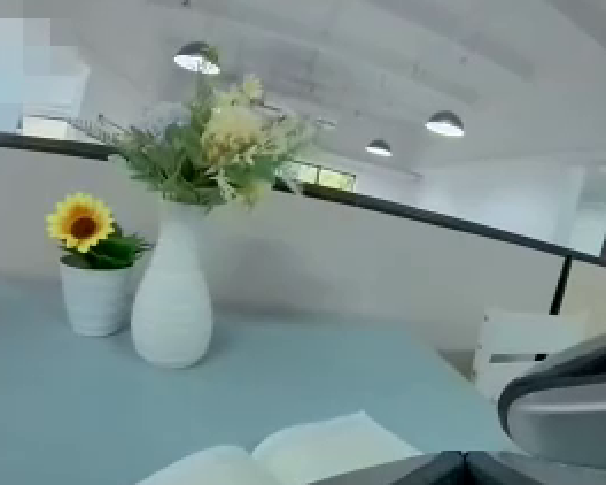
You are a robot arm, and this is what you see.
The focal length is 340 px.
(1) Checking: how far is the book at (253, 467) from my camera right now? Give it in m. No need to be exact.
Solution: 0.28 metres
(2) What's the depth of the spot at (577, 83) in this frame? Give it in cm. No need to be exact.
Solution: 320 centimetres
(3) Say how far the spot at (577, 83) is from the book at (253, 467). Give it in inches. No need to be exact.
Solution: 193 inches
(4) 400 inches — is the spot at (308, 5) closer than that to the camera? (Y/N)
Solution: Y
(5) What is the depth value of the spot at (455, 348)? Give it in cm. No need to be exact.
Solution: 81 centimetres
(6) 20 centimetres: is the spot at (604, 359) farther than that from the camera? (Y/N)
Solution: N
